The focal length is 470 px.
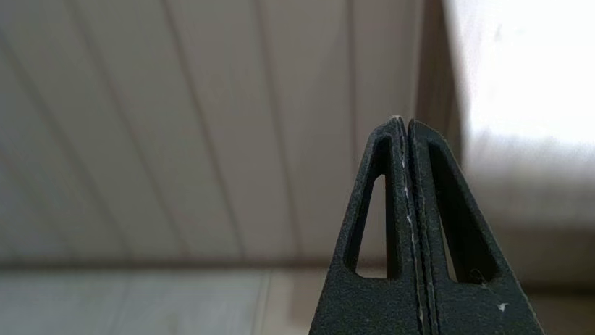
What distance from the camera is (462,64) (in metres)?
0.352

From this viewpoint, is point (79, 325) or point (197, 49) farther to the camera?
point (79, 325)

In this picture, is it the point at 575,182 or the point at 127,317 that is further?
the point at 127,317

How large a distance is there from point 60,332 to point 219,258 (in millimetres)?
398

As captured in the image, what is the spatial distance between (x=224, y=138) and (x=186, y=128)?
0.218 feet

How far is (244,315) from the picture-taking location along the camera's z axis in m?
1.135

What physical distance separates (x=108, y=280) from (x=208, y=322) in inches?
11.88

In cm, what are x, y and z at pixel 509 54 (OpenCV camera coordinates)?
(16.7, -8.9, 35.0)

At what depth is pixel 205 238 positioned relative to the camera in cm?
114.4

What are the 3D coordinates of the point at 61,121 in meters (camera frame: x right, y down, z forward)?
(-0.411, -0.082, 0.892)

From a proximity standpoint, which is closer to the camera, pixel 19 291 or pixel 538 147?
pixel 538 147

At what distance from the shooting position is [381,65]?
70.9cm

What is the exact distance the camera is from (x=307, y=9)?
0.655 m

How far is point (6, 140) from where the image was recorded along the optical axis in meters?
0.949

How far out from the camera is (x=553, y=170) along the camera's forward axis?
0.314 metres

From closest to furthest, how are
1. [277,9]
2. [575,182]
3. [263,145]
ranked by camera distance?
1. [575,182]
2. [277,9]
3. [263,145]

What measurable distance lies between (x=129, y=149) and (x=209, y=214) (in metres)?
0.228

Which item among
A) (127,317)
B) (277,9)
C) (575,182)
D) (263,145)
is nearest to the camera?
(575,182)

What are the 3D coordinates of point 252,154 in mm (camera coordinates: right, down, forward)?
(-80, -26, 897)

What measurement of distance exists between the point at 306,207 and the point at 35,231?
2.148 ft

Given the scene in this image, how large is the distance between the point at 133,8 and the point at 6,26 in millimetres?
204

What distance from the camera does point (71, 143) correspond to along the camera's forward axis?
0.934 meters

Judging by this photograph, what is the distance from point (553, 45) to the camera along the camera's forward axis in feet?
1.141
